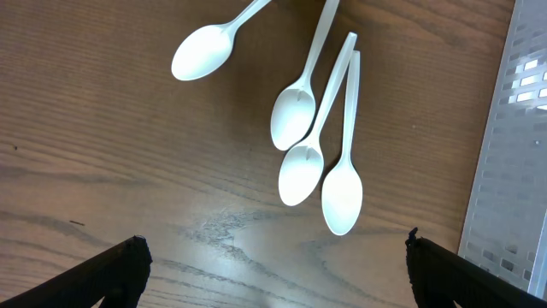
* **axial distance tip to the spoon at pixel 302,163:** 0.15 meters.
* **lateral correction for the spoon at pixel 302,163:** Right.
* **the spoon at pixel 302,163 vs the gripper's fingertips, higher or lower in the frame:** Higher.
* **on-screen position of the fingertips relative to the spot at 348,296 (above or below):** Above.
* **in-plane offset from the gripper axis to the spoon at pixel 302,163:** 0.03 meters to the right, then 0.05 meters down.
